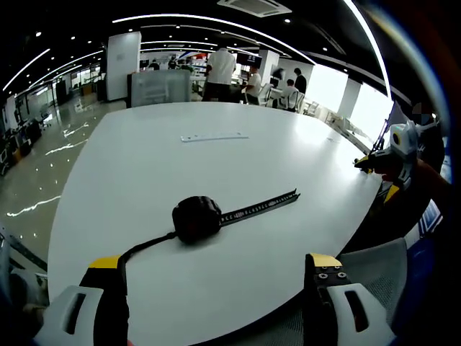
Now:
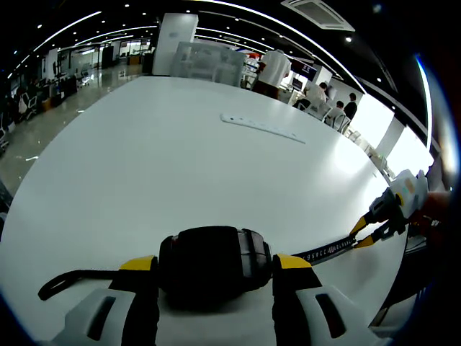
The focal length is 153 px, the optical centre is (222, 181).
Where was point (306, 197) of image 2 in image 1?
[250, 176]
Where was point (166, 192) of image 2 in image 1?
[166, 195]
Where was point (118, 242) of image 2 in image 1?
[150, 228]
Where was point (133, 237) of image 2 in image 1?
[157, 222]
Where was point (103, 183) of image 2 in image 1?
[126, 202]
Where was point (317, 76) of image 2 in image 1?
[264, 61]
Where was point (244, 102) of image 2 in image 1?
[197, 118]
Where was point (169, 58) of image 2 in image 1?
[121, 81]
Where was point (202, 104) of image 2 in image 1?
[166, 130]
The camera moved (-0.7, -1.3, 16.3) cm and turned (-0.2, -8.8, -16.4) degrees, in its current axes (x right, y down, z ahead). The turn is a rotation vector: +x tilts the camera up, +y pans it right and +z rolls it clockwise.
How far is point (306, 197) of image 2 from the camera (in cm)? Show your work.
Same point in image 1: (250, 176)
Lens distortion: too large to triangulate
Estimated depth ≈ 24.6 cm
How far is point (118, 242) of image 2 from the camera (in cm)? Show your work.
Same point in image 1: (150, 228)
Lens distortion: too large to triangulate
Estimated depth ≈ 13.2 cm
